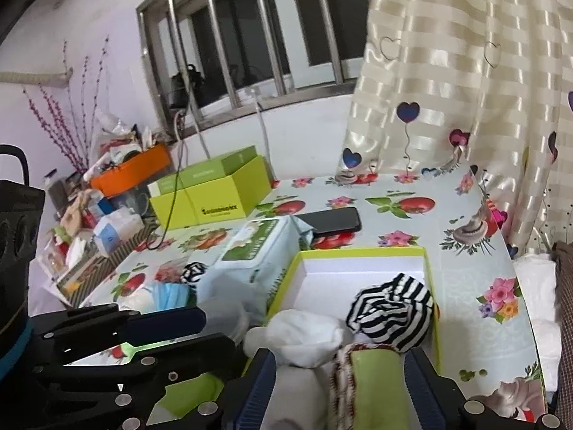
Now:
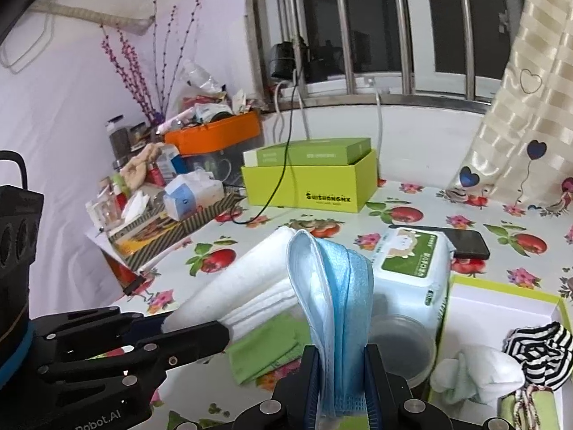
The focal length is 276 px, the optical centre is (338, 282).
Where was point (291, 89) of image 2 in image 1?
[189, 115]
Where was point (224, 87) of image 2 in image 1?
[134, 126]
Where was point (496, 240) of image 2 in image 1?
[375, 211]
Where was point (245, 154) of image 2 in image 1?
[150, 186]
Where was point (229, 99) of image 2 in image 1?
[139, 137]
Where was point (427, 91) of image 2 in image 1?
[305, 87]
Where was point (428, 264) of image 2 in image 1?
[260, 246]
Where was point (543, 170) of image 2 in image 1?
[422, 130]
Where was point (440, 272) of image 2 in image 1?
[273, 251]
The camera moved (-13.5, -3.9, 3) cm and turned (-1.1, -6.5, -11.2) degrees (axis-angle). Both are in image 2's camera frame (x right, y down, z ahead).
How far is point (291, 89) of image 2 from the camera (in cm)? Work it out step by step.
Same point in image 1: (189, 115)
Lens distortion: too large to triangulate
Depth by eye ≈ 60.5 cm
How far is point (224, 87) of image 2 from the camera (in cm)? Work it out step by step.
Same point in image 1: (134, 126)
Lens distortion: too large to triangulate
Depth by eye ≈ 64.4 cm
